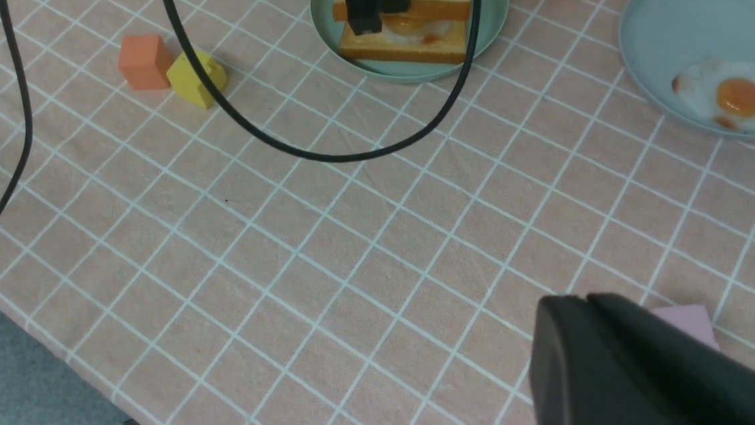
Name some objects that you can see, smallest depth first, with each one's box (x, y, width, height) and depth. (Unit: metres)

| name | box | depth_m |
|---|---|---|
| pink block | [652, 305, 67, 45] | 0.410 |
| fried egg | [672, 58, 83, 73] | 0.517 |
| yellow block | [166, 48, 61, 61] | 0.539 |
| orange cube block | [118, 34, 56, 56] | 0.547 |
| fried egg | [381, 14, 71, 31] | 0.552 |

